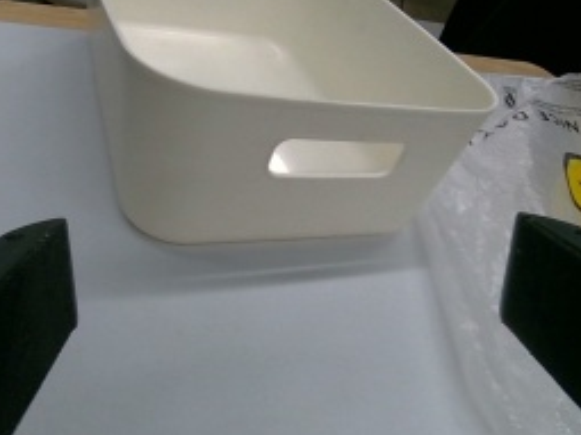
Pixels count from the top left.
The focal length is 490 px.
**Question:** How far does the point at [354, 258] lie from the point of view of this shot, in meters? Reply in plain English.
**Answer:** Along the camera's viewing axis, the point at [354, 258] is 0.285 m out.

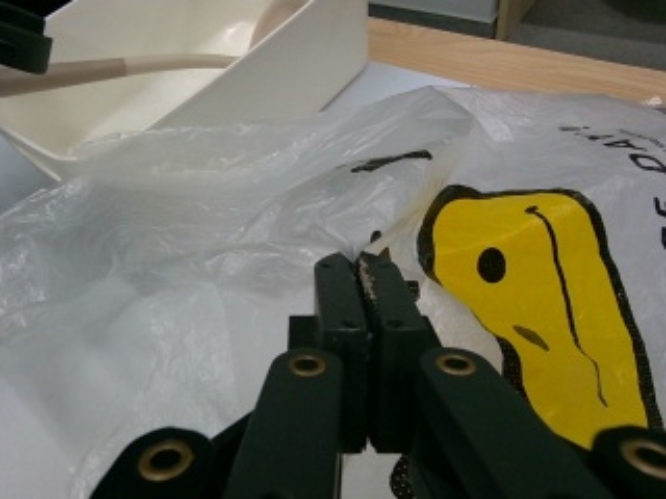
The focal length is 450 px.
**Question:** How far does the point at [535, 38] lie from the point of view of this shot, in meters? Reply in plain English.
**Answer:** Along the camera's viewing axis, the point at [535, 38] is 1.410 m out.

